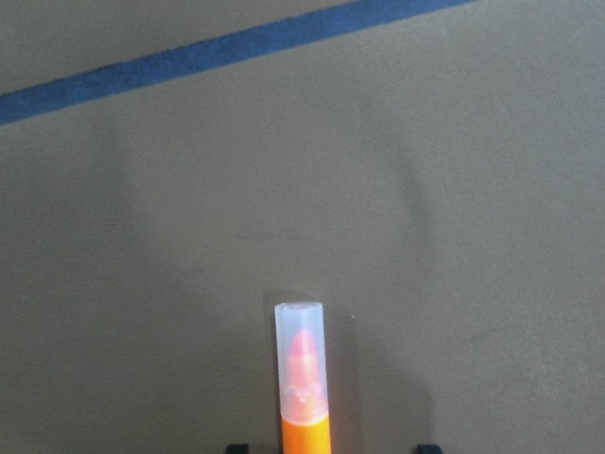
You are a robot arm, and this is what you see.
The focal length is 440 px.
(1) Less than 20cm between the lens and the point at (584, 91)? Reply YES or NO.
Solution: YES
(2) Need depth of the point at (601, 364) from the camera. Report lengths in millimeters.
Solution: 147
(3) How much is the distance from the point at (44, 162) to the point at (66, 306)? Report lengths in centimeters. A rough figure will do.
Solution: 5
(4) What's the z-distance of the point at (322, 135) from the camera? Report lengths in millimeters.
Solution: 149
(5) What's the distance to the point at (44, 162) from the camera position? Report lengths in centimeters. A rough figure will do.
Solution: 15
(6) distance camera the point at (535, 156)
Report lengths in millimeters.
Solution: 147
